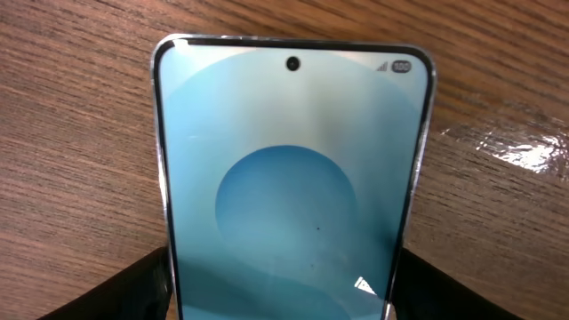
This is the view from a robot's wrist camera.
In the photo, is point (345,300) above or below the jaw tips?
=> Point (345,300) appears below the jaw tips in the photo.
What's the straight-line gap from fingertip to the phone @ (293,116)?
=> Around 5.0 centimetres to the phone @ (293,116).
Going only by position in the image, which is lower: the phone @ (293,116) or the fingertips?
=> In the image, the fingertips appear lower than the phone @ (293,116).
